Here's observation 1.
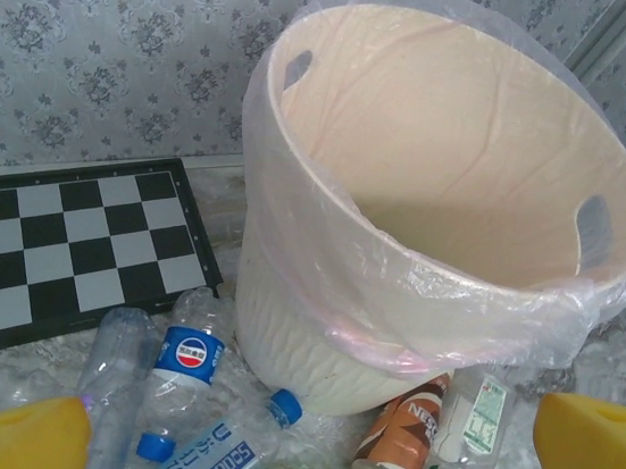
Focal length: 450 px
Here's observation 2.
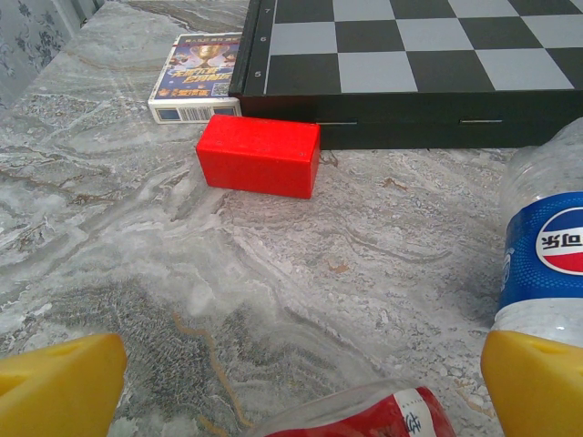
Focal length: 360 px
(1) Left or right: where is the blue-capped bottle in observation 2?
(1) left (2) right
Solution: 2
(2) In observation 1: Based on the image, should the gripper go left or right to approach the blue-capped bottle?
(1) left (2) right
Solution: 1
